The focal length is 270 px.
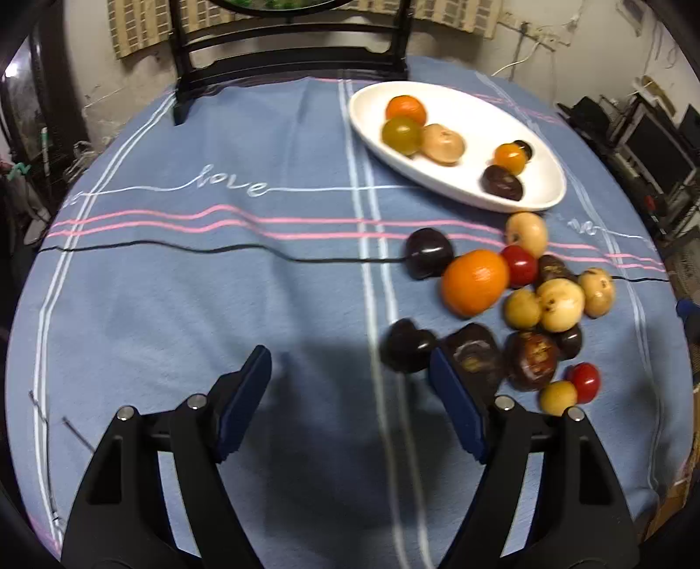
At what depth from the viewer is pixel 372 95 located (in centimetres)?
27.0

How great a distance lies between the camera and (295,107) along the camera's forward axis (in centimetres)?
28.0

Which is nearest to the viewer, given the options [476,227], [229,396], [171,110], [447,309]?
[229,396]

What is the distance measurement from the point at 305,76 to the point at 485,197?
358 mm

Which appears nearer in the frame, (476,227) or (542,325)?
(542,325)

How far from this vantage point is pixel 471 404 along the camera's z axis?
7.4cm

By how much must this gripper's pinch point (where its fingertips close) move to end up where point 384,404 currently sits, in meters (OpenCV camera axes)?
(0.020, 0.035, 0.005)

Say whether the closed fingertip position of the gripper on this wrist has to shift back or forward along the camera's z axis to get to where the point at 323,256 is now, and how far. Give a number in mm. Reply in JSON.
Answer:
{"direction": "forward", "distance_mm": 51}

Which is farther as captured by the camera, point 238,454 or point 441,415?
point 441,415

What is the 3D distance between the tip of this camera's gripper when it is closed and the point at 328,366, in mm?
23

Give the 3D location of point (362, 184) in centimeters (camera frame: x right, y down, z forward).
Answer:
(1.1, -7.9, 21.9)

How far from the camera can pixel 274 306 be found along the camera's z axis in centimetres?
15.7

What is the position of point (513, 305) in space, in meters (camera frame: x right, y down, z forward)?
(0.111, 0.019, 0.158)

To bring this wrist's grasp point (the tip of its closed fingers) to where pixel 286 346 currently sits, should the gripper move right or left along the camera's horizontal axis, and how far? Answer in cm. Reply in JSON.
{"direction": "left", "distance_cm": 3.5}

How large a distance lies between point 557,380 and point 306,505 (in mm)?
186

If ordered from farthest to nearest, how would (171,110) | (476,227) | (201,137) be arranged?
(171,110) > (201,137) > (476,227)

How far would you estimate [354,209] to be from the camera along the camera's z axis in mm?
205

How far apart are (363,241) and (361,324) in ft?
0.201

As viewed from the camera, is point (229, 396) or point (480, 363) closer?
point (229, 396)

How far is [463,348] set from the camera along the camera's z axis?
0.135 metres

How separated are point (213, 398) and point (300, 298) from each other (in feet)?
0.307

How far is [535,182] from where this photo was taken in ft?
0.782

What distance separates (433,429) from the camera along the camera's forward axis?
0.420 ft

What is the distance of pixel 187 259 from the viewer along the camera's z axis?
166mm

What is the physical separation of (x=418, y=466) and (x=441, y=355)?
70 mm

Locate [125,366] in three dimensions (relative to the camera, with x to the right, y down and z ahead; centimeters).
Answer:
(-14.8, 5.9, 12.5)

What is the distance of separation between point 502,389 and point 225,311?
0.182 meters
